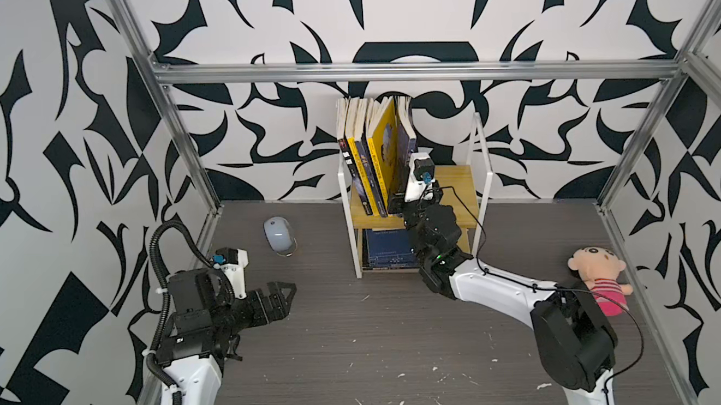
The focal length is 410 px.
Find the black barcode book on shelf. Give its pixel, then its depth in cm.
(346, 146), 78.3 cm
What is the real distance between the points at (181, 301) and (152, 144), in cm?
54.4
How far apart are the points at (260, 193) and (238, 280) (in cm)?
60.0
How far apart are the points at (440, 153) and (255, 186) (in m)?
0.557
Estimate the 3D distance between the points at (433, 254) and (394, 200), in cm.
13.5
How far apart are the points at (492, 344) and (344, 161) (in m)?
0.530
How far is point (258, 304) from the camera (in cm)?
71.2
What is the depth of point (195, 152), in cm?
113.6
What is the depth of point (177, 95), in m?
1.012
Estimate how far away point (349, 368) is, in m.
0.916
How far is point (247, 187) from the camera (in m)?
1.246
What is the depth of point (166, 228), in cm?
60.0
